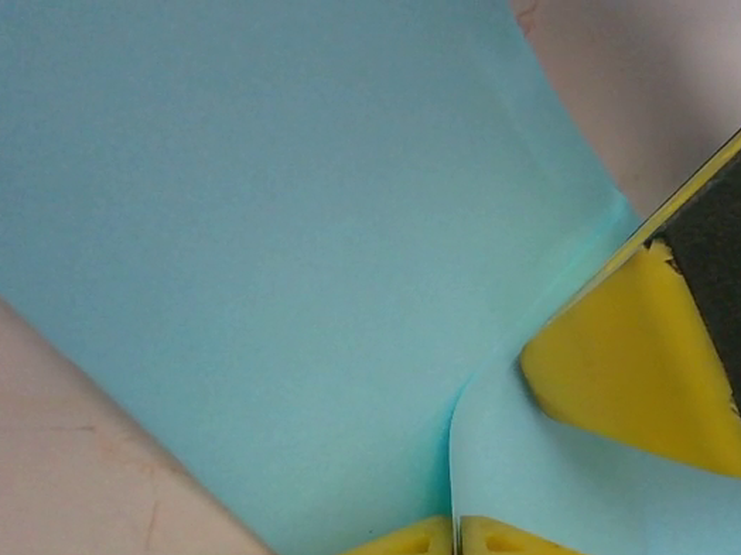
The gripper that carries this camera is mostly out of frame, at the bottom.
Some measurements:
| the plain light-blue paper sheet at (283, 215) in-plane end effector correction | Left by 0.03 m, up by 0.05 m. |
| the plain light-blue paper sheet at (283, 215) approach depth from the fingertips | 0.02 m. |
